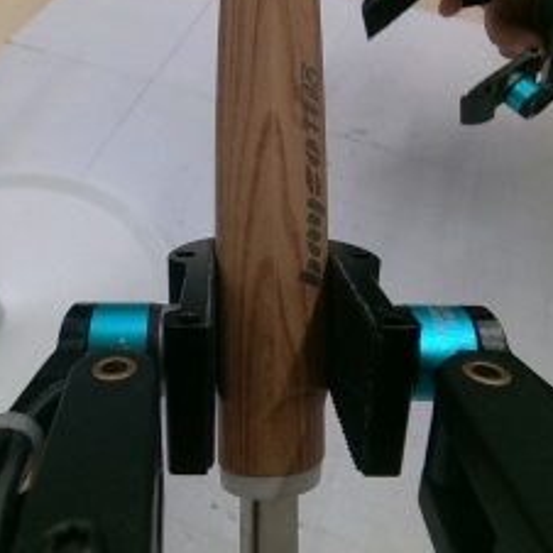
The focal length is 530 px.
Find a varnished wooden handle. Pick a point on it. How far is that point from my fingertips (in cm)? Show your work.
Where the fingertips would meet: at (266, 289), depth ≈ 11.2 cm
Varnished wooden handle: at (270, 33), depth ≈ 8.8 cm
Ahead = object depth - fingertip depth = 8.8 - 11.2 = -2.4 cm
Right of the fingertips ≈ -0.2 cm
Down from the fingertips ≈ -4.4 cm
Total distance = √(ahead² + right² + down²) = √((-2.4)² + (-0.2)² + (-4.4)²) = 5.0 cm
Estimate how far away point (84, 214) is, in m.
0.322
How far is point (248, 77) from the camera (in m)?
0.086
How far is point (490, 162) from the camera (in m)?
0.376
